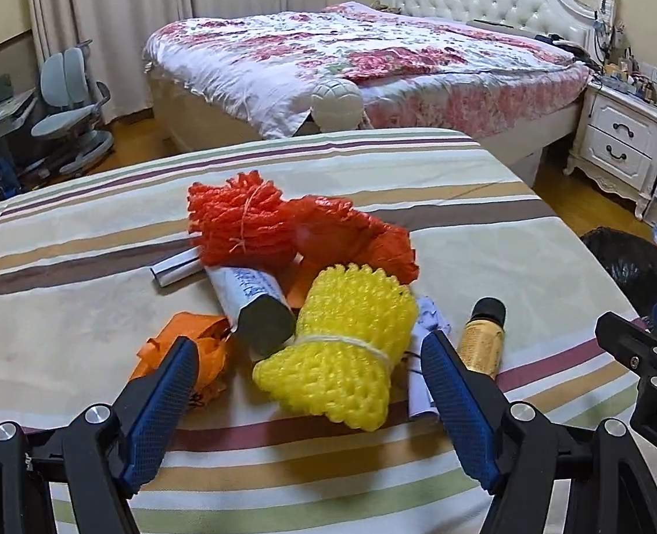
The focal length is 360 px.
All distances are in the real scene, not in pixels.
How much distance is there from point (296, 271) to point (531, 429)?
6.22 inches

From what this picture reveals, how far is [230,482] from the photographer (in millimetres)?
130

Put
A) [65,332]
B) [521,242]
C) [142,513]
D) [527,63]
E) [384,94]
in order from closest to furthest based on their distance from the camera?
[142,513] → [65,332] → [521,242] → [384,94] → [527,63]

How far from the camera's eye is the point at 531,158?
4.335 ft

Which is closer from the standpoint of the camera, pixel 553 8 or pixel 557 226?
pixel 557 226

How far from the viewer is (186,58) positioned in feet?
3.294

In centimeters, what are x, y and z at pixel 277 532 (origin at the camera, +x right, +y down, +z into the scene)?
(-1.9, 10.8, 11.4)

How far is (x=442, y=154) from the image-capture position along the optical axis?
0.356m

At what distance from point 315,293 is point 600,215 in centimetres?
179.3

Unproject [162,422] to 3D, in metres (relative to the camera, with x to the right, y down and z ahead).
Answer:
(-0.044, 0.042, 0.082)

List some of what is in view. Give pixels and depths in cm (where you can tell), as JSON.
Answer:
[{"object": "desk chair", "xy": [72, 103], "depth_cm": 169.3}, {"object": "yellow foam net", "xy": [345, 347]}, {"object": "white nightstand", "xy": [618, 138]}, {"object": "flowered bed", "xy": [362, 68], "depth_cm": 65.1}, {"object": "rolled paper tube", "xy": [255, 304], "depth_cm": 14.6}, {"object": "orange wrapper", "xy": [194, 341]}]

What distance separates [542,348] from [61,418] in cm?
27.4

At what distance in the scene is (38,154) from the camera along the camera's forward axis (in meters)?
1.869

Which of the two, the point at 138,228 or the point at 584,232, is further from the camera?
the point at 584,232

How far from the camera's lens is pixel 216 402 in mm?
160

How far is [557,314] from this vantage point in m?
0.195

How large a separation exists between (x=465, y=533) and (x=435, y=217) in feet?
0.718

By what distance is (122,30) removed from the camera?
182.3cm
